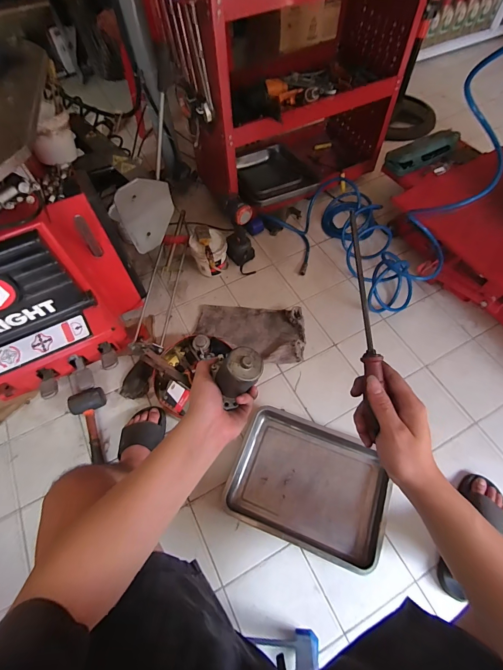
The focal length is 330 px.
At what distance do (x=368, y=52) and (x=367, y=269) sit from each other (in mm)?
745

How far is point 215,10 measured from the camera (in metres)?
0.740

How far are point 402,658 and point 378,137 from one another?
4.994ft

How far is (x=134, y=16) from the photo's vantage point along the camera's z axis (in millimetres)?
959

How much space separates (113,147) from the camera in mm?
1128

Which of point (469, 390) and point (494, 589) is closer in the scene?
point (494, 589)

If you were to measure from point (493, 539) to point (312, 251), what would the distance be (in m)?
1.052

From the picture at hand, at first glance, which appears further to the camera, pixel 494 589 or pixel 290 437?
pixel 290 437

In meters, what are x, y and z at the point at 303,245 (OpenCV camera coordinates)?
(0.198, -0.342, 1.257)

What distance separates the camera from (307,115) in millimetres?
1069

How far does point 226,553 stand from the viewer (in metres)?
0.794

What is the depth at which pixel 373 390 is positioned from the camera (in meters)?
0.378

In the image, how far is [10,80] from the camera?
563 millimetres

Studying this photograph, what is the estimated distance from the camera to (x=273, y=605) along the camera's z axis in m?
0.755

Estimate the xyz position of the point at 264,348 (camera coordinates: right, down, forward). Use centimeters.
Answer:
(4.3, 4.3, 105.3)

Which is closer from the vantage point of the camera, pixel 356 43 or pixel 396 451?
pixel 396 451

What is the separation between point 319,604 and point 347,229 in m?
1.106

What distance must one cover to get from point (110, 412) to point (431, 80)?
2457 millimetres

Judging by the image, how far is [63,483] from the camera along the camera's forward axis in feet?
1.447

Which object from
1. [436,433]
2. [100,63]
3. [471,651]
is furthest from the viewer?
[100,63]

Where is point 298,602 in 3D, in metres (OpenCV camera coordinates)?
(0.109, 0.615, 0.754)

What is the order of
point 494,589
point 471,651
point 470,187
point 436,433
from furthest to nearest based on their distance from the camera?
point 470,187
point 436,433
point 471,651
point 494,589

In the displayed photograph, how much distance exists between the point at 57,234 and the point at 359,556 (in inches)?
41.20
